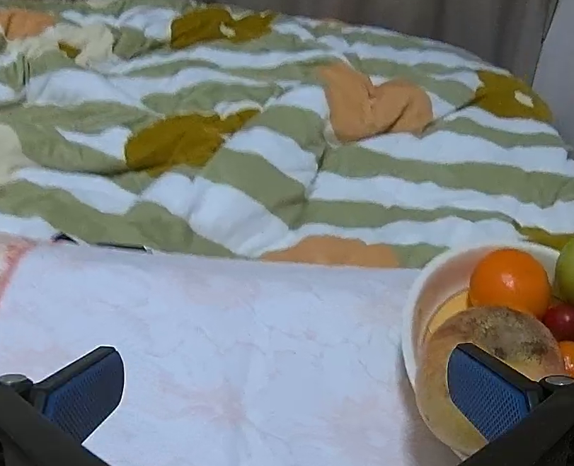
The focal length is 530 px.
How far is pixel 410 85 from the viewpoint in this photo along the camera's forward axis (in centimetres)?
90.3

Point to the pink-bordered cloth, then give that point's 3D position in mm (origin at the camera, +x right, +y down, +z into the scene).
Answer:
(216, 348), at (-42, 68, 308)

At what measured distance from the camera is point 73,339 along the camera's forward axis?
0.975 feet

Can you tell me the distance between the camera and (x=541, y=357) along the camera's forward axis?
0.209 meters

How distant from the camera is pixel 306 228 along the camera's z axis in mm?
672

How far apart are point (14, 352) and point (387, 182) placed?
603 millimetres

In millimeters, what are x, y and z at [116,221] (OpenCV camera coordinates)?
(-197, -13, 590)

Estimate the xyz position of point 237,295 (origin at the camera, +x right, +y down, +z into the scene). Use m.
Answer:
(-0.032, 0.041, 0.340)

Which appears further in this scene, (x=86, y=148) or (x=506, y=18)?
(x=506, y=18)

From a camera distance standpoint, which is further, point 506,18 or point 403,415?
point 506,18

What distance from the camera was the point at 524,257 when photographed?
327 millimetres

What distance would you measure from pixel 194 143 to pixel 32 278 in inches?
17.09

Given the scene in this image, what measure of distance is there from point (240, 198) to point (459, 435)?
0.447 meters

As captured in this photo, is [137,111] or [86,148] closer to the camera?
[86,148]

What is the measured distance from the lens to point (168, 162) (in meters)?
0.729

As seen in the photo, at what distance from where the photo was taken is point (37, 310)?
30.8 centimetres

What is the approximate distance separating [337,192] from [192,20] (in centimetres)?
59.2

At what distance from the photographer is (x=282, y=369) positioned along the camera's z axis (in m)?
0.302
